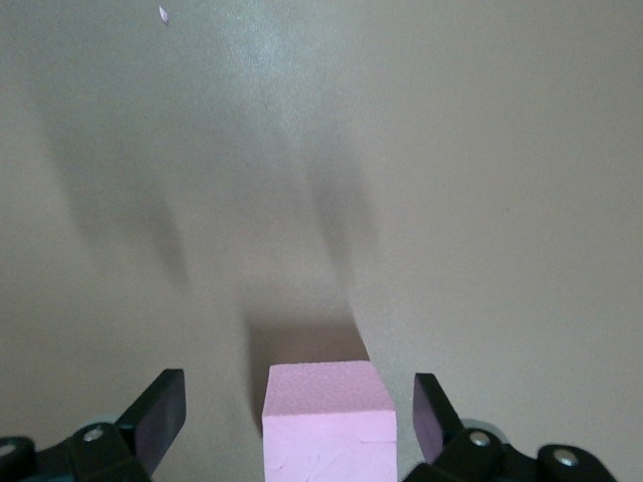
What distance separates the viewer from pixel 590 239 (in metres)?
0.239

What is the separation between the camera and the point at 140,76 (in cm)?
20.7

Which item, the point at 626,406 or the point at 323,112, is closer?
the point at 323,112

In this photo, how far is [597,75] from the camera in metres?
0.230

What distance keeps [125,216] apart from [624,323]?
310 millimetres

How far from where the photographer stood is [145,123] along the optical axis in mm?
209

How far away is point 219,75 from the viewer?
0.691 feet

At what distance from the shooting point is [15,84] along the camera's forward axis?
20.2 centimetres

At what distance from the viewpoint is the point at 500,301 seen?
0.238m

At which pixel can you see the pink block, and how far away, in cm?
[329, 422], 17.2 cm

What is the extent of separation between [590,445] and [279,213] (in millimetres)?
251

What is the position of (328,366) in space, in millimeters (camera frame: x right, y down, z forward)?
(2, 70, 226)

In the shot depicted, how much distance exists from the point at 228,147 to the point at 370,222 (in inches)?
3.54

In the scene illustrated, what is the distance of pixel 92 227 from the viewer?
21.2 centimetres

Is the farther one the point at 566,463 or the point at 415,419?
the point at 415,419

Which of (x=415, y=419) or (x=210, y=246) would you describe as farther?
(x=210, y=246)

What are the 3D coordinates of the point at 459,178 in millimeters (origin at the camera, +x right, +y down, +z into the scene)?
(79, -39, 228)

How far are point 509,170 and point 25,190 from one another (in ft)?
0.892
